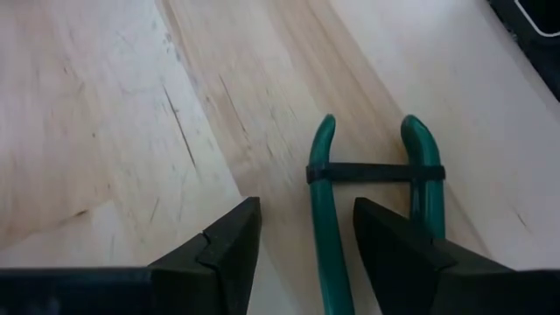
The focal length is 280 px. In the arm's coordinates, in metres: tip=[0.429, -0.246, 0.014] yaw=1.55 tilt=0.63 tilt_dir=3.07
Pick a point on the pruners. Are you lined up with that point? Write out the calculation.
Pruners: at (325, 210)
Where the gripper would land if lowered straight down: (308, 209)
Offset right in the picture ≈ 0.003 m
Offset up in the picture ≈ -0.002 m
Picture right, in the arm's axes = (cos(yaw), sin(yaw)) = (cos(1.55), sin(1.55)) = (0.021, 1.000)
Picture up, in the arm's axes = (-sin(yaw), cos(yaw)) = (-1.000, 0.021)
Move = offset right × picture right + offset up × picture up = 0.003 × (0.021, 1.000) + (-0.002) × (-1.000, 0.021) = (0.002, 0.003) m
Goal = tip + move = (0.429, -0.246) + (0.002, 0.003) = (0.431, -0.243) m
Length of the move = √(0.002² + 0.003²) = 0.004 m
Lined up (within 0.02 m)? 0.004 < 0.02, so yes
